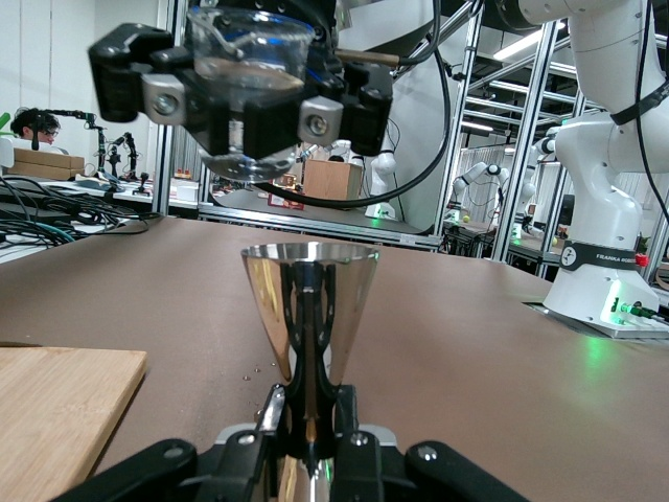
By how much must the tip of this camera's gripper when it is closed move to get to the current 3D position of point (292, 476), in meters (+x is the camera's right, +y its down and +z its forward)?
(-0.006, 0.017, -0.020)

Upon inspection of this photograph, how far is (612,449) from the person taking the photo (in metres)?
0.351

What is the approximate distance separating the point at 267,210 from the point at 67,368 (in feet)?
5.731

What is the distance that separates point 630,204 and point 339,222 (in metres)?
1.423

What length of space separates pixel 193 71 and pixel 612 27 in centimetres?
57.0

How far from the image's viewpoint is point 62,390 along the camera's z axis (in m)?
0.282

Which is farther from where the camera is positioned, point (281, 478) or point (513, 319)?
point (513, 319)

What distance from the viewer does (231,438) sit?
0.388 ft

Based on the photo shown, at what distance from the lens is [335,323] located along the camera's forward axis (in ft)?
0.410

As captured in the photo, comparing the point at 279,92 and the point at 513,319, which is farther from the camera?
the point at 513,319

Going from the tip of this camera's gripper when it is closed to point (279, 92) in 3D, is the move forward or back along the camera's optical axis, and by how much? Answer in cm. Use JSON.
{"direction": "forward", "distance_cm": 2.5}

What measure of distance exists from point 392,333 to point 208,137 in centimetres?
42.3

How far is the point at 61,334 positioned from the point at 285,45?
0.376m

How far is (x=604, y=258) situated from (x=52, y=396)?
2.686 feet

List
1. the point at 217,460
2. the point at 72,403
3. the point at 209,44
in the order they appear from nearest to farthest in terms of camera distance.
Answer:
the point at 217,460 < the point at 209,44 < the point at 72,403

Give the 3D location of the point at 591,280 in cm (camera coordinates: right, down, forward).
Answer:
(46.2, 4.6, 73.4)

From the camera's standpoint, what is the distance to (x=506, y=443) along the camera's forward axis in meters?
0.333

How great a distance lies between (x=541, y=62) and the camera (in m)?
1.334

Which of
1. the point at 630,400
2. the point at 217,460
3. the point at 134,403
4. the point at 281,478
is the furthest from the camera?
the point at 630,400

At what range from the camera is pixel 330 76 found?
0.708 ft

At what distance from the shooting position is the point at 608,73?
550mm

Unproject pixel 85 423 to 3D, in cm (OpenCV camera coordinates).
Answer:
(-15.9, 10.5, 25.3)

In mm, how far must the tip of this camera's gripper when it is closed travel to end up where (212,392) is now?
208

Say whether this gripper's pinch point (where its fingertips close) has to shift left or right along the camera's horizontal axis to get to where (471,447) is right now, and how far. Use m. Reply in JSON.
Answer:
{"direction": "right", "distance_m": 0.118}

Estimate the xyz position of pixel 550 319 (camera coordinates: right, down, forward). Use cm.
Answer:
(40.4, 12.2, 76.7)

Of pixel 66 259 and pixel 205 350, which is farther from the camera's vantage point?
pixel 66 259

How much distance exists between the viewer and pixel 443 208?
2.036 meters
